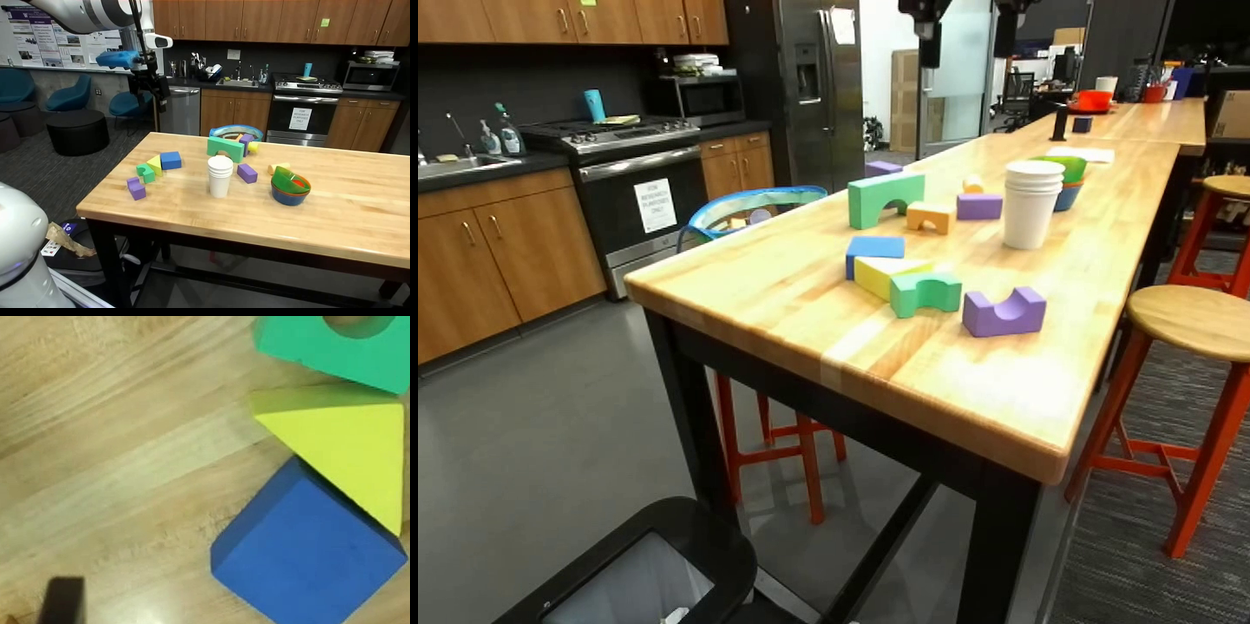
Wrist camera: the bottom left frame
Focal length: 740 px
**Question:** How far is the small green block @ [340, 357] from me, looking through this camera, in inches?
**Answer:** 14.0 in.

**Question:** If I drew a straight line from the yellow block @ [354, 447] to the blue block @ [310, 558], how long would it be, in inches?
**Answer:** 2.5 in.

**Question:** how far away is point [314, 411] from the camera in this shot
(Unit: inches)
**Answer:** 14.4 in.

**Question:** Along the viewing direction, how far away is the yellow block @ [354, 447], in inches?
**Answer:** 14.6 in.

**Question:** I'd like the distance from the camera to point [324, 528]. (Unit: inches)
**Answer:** 15.3 in.

